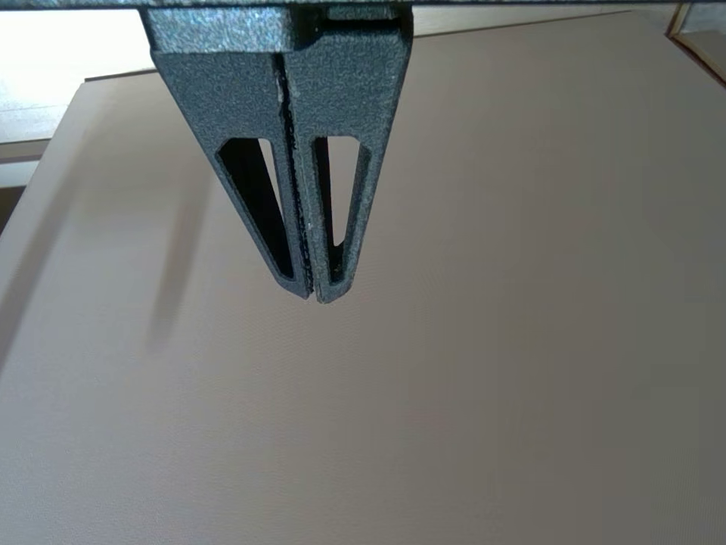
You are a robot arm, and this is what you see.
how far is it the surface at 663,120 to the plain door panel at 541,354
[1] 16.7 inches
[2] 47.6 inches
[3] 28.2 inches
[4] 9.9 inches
[1] 16.7 inches

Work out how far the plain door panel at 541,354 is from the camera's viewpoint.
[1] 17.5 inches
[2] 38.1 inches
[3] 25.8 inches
[1] 17.5 inches

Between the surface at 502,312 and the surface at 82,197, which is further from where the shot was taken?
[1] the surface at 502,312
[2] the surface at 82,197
[2] the surface at 82,197

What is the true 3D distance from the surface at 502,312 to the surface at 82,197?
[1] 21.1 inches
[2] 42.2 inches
[1] 21.1 inches

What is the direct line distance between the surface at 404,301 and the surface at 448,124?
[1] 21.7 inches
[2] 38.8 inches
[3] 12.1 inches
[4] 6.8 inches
[3] 12.1 inches

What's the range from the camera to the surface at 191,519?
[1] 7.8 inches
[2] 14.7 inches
[2] 14.7 inches

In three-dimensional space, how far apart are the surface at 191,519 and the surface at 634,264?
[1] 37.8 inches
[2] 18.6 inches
[2] 18.6 inches

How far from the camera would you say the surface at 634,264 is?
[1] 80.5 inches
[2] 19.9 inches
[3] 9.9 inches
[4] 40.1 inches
[2] 19.9 inches

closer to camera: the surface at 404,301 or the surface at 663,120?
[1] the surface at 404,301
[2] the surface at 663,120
[1] the surface at 404,301

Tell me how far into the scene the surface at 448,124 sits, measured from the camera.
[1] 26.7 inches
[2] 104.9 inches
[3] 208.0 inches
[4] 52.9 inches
[1] 26.7 inches

